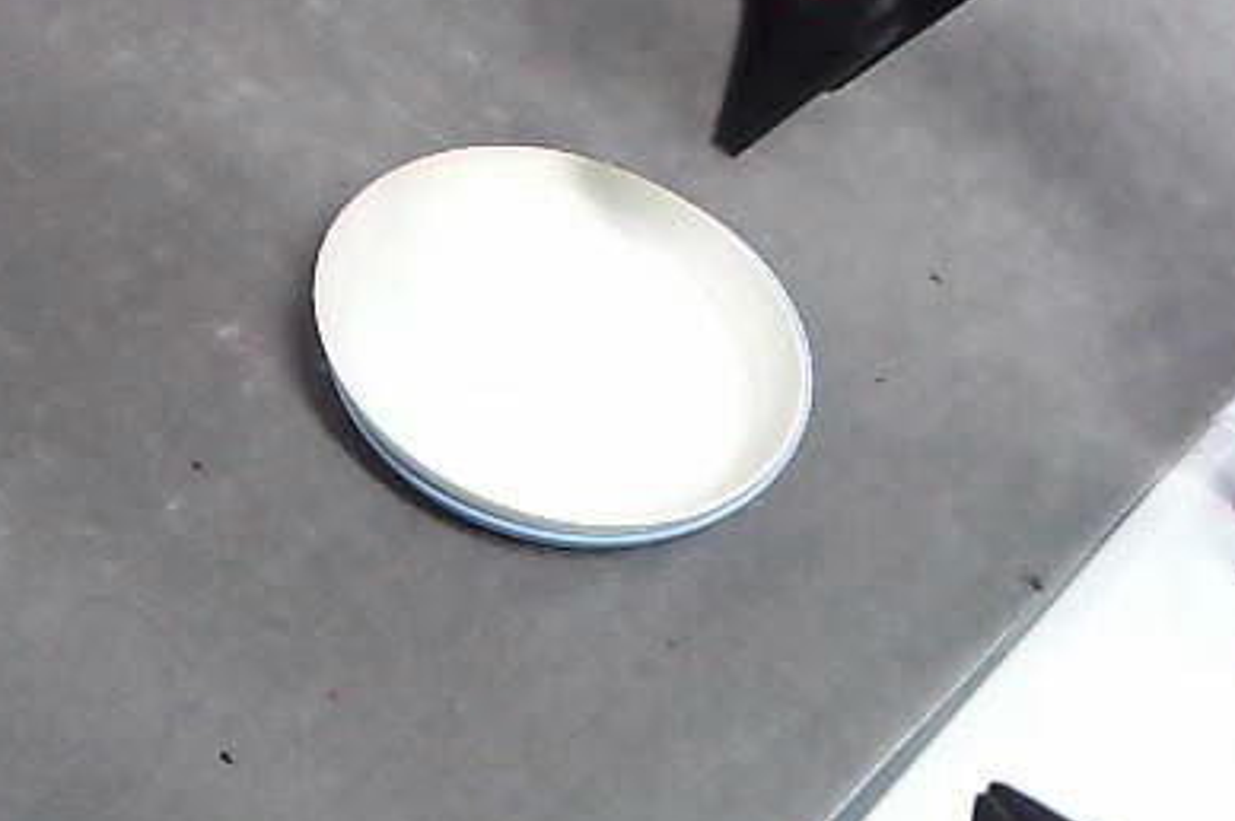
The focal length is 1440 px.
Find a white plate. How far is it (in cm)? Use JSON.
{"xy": [555, 338], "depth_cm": 60.4}
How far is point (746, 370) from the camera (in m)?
0.596
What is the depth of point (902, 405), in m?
0.618
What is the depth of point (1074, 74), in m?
0.761
